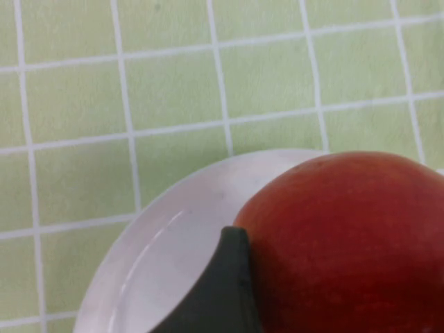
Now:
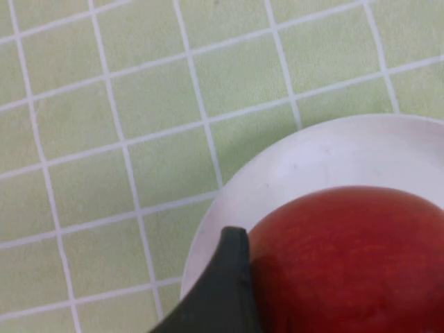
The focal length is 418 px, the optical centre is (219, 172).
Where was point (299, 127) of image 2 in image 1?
[230, 154]
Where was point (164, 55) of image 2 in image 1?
[91, 54]
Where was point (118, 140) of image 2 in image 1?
[24, 143]
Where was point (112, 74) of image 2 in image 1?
[29, 66]
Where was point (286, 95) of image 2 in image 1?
[220, 118]
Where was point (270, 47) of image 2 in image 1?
[209, 65]
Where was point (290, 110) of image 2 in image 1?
[222, 134]
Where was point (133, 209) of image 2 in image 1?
[30, 226]
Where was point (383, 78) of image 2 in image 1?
[317, 114]
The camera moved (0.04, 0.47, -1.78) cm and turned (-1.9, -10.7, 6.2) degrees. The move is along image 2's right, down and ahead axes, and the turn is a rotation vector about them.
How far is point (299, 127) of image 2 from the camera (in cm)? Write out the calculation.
Match in image 1: (230, 154)
Lens distortion: small
Corrected for the turn = (230, 154) rotated by (1.9, 10.7, -6.2) degrees = (307, 134)
Shift in x = 307 - 299 = 8 px, too small to triangulate
Estimated depth ≈ 22.5 cm
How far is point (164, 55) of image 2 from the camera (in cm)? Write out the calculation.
Match in image 1: (91, 54)
Lens distortion: small
Corrected for the turn = (91, 54) rotated by (1.9, 10.7, -6.2) degrees = (160, 54)
Shift in x = 160 - 164 = -4 px, too small to triangulate
Estimated depth ≈ 24.1 cm
